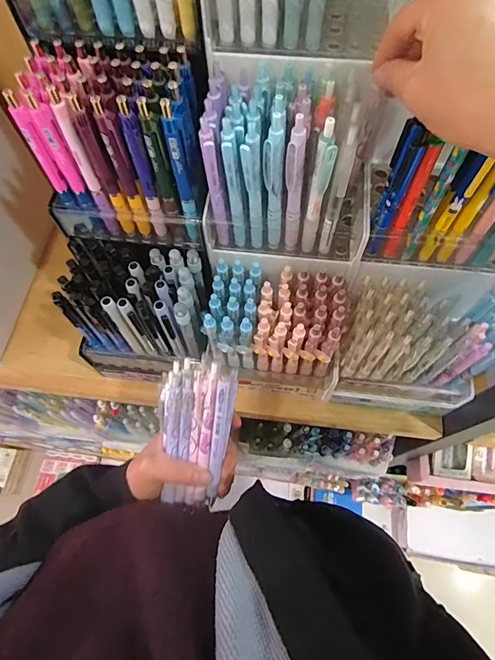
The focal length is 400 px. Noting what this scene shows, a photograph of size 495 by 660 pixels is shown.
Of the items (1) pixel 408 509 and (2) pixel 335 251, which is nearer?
(2) pixel 335 251

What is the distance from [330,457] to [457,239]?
388 millimetres

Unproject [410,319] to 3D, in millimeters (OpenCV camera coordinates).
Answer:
(146, -10, 361)

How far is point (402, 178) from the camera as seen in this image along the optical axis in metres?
0.291

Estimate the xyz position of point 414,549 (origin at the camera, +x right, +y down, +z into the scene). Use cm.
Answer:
(45.2, 59.5, 109.3)

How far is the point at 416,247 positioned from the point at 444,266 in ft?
0.112

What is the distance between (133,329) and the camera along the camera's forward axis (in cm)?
39.2

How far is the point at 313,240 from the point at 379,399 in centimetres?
20.6

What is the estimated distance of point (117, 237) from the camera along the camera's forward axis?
0.393 m

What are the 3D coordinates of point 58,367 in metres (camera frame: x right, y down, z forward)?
(-0.244, 0.048, 0.522)

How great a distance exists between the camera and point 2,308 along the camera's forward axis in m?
0.526

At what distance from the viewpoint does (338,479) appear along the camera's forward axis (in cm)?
96.2

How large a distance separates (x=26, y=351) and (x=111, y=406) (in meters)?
0.139

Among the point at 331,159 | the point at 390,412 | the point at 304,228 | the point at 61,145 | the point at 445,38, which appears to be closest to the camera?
the point at 445,38

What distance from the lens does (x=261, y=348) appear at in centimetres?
38.0

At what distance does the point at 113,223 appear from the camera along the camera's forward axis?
0.377m

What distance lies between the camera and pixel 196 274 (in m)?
0.398

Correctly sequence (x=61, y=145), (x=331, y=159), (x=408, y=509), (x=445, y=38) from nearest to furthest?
(x=445, y=38)
(x=331, y=159)
(x=61, y=145)
(x=408, y=509)

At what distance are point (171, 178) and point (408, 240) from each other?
0.687 ft

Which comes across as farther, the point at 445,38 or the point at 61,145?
the point at 61,145

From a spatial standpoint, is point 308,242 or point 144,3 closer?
point 144,3

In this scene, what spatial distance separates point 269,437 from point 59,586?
0.342 metres

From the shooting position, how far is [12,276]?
53.8 centimetres
